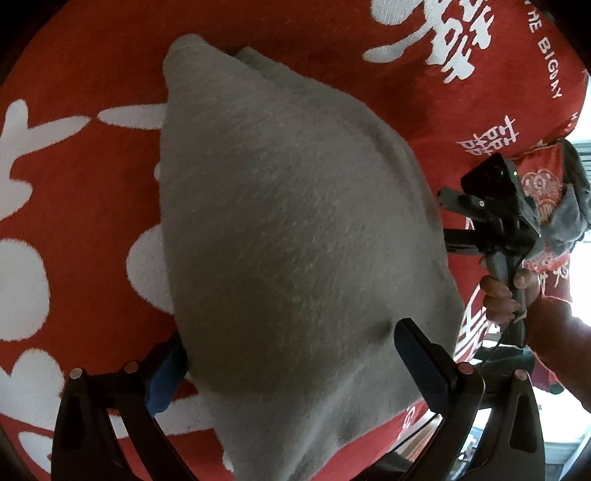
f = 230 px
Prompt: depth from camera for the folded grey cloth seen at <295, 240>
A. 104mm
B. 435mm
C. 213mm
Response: A

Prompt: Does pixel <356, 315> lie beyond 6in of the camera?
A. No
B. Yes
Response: A

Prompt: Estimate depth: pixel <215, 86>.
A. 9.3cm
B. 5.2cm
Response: A

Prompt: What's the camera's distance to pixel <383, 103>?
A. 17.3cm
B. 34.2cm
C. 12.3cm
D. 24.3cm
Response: A

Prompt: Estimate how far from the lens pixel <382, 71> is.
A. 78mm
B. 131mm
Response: B

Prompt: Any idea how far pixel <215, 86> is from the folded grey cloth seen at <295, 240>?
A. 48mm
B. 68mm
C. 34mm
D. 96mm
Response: D

